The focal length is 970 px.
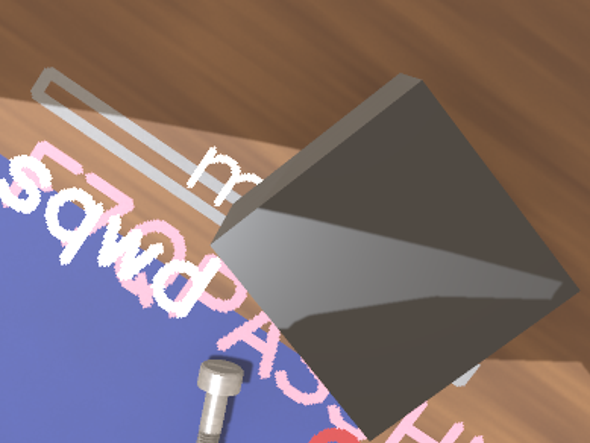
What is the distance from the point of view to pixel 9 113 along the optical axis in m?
0.246

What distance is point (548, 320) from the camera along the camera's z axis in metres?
0.252

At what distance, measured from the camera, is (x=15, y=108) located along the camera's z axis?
0.246 m

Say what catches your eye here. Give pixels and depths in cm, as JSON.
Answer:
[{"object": "bolt", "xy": [213, 414], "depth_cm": 25.0}, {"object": "block", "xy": [390, 255], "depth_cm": 19.6}]

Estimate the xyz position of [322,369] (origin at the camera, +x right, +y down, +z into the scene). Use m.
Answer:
(0.006, 0.031, 0.200)

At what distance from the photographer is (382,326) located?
7.81 inches

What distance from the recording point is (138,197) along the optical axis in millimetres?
249

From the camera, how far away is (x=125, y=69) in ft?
0.799

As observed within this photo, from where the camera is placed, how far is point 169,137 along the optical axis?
24.6 centimetres

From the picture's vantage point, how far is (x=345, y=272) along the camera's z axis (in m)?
0.197

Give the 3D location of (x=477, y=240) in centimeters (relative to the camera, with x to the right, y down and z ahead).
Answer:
(3.7, 0.4, 19.5)
